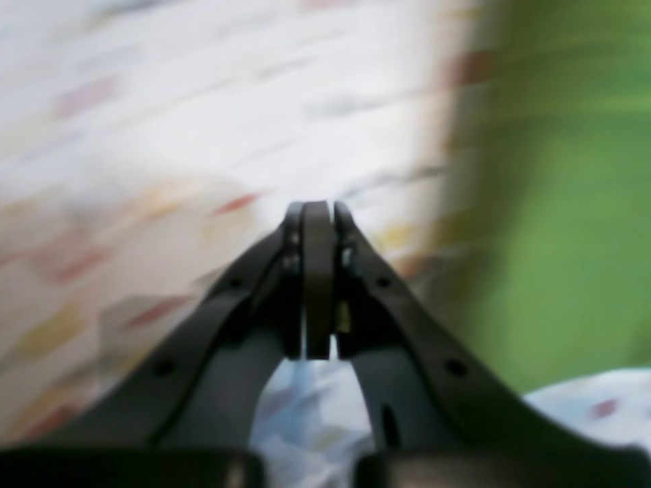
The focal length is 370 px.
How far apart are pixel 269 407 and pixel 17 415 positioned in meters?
0.095

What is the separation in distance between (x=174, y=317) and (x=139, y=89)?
0.087m

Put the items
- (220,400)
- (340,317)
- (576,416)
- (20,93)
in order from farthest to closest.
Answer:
(576,416)
(20,93)
(340,317)
(220,400)

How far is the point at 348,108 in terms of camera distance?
14.1 centimetres

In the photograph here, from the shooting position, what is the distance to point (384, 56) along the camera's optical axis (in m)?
0.141

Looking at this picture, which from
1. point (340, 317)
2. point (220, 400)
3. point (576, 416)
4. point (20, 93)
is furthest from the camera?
point (576, 416)

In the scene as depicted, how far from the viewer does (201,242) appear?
0.140 metres

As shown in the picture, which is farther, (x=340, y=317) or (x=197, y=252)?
(x=197, y=252)

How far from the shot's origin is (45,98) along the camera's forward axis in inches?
5.19

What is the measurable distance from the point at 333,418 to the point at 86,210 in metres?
0.126

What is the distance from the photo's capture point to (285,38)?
0.138 metres

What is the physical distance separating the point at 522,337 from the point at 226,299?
0.121 meters

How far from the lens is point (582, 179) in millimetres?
147

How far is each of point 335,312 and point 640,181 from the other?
141mm

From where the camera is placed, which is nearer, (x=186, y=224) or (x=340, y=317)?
(x=340, y=317)

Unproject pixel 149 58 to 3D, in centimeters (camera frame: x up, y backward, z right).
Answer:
(6.9, -13.5, -6.5)

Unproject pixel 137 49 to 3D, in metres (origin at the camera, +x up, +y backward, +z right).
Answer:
(0.072, -0.134, -0.070)

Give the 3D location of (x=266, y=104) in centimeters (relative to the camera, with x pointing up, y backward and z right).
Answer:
(5.3, -13.9, -2.2)

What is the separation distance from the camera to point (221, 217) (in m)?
0.140

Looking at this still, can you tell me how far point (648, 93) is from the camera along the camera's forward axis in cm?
14.8

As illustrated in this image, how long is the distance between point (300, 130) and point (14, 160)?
0.349 feet

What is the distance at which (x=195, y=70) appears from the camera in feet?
0.447
